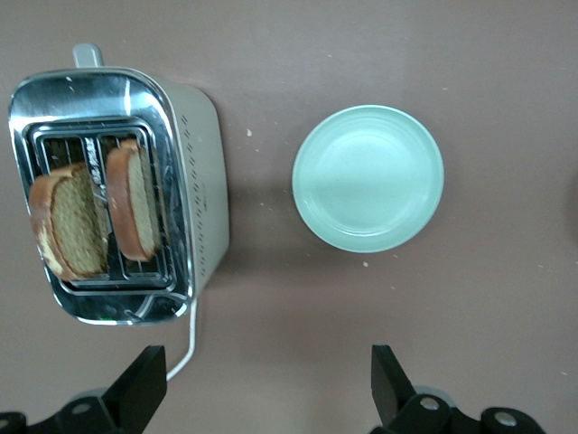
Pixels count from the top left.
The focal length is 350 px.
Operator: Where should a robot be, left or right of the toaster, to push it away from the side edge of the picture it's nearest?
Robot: left
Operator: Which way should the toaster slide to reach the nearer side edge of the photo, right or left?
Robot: left
